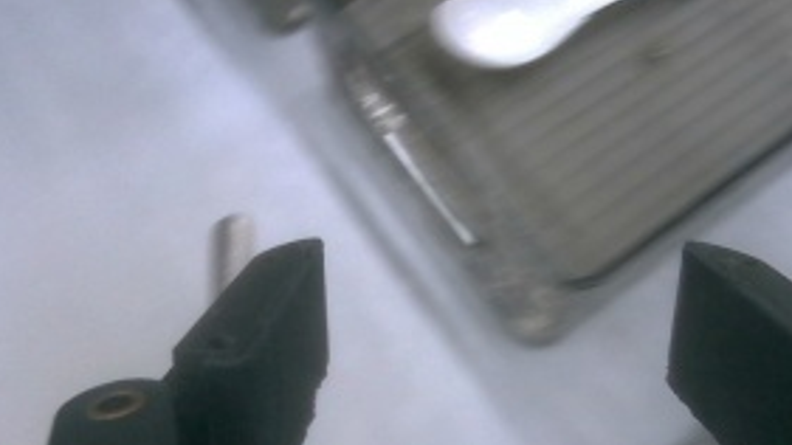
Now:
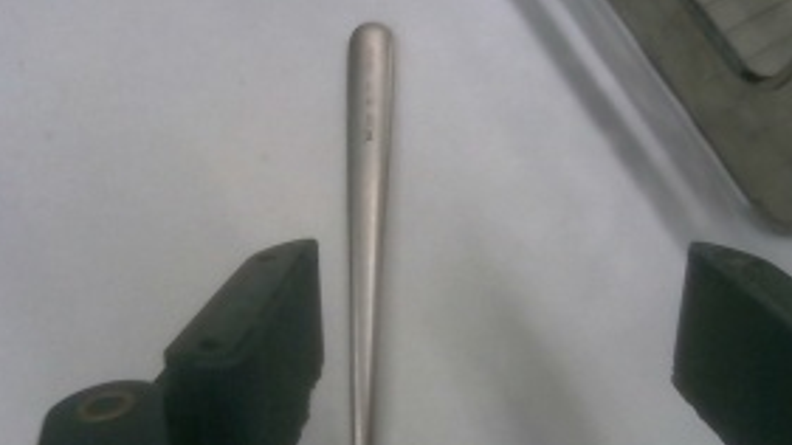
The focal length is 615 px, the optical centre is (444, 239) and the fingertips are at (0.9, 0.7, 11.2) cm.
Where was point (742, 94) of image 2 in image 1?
[475, 253]
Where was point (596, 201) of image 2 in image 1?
[396, 334]
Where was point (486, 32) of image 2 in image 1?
[316, 214]
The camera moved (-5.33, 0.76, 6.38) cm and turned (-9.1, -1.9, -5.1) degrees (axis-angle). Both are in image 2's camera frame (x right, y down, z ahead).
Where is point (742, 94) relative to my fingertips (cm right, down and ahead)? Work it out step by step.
Match in image 1: (475, 253)
Lens distortion: small
Without the rotation = (475, 253) rotated by (9.1, 1.9, 5.1) degrees = (499, 159)
Parallax in x = 499 − 742 = -243 px
Pixels from centre = 499 − 444 = 55 px
Depth = (focal length × move right − pixels from centre × move ahead) ÷ parallax = (615 × (-5.33) − 55 × 6.38) ÷ (-243) = (-3277.95 − 350.9) ÷ (-243) = -3628.85 ÷ (-243) = 14.9 cm
Right of the camera = (x − centre x) × depth ÷ focal length = (742 − 444) × 14.9 ÷ 615 = 7.2 cm
Down from the camera = (y − centre y) × depth ÷ focal length = (94 − 239) × 14.9 ÷ 615 = -3.5 cm
From the fingertips = (right, down, depth) − fingertips = (7.2, -3.5, 14.9) − (0.9, 0.7, 11.2) = (6.3, -4.2, 3.7) cm
Would closing now pinch that exact spot? no
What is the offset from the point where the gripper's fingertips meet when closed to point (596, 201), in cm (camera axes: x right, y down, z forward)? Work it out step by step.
Match in image 1: (396, 334)
Lens distortion: small
Without the rotation = (396, 334) rotated by (9.1, 1.9, 5.1) degrees = (413, 232)
Parallax in x = 413 − 596 = -183 px
Pixels from centre = 413 − 444 = -31 px
Depth = (focal length × move right − pixels from centre × move ahead) ÷ parallax = (615 × (-5.33) − (-31) × 6.38) ÷ (-183) = (-3277.95 − (-197.78)) ÷ (-183) = -3080.17 ÷ (-183) = 16.8 cm
Right of the camera = (x − centre x) × depth ÷ focal length = (596 − 444) × 16.8 ÷ 615 = 4.2 cm
Down from the camera = (y − centre y) × depth ÷ focal length = (201 − 239) × 16.8 ÷ 615 = -1.0 cm
From the fingertips = (right, down, depth) − fingertips = (4.2, -1.0, 16.8) − (0.9, 0.7, 11.2) = (3.3, -1.7, 5.6) cm
Would closing now pinch that exact spot? no
